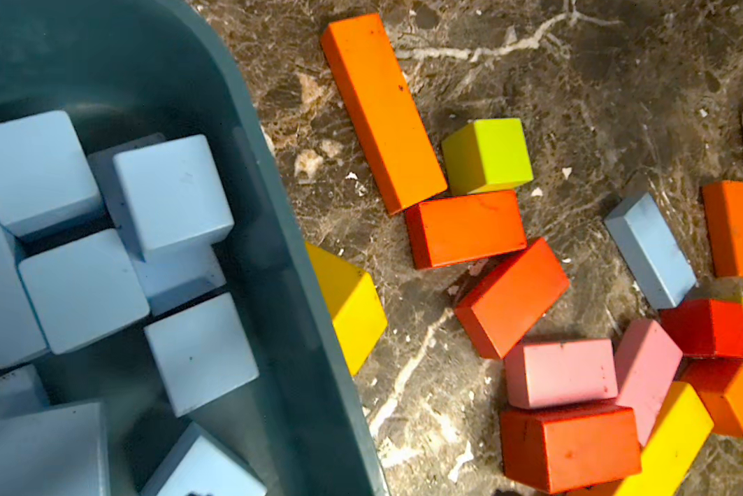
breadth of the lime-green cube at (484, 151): 4 cm.
